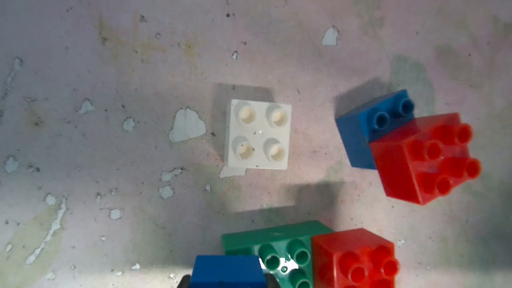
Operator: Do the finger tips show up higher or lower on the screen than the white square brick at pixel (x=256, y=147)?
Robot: lower
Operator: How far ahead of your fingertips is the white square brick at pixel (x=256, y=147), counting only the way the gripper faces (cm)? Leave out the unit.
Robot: 3.1
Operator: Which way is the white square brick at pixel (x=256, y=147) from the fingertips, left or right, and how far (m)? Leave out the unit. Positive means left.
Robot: -0.014
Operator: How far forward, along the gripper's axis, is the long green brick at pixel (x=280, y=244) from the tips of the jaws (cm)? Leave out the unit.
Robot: 1.5
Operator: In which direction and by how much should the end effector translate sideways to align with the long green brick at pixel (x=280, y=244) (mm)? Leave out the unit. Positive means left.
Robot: -28
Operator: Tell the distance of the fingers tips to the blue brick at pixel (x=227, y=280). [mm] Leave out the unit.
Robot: 18
